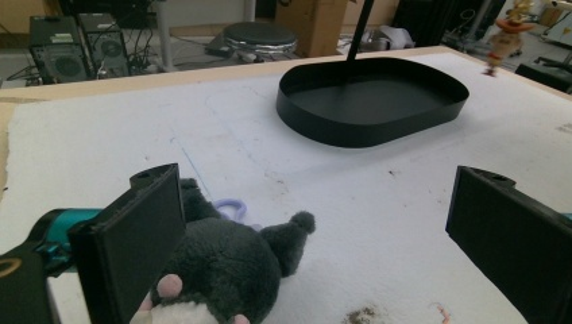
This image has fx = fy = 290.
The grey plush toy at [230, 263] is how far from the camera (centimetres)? 14 centimetres
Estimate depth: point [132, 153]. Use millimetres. 268 millimetres
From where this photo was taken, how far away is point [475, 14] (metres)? 2.67 metres
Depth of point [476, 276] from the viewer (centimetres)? 21 centimetres
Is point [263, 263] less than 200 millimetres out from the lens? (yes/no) yes
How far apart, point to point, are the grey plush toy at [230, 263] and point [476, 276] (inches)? 7 inches
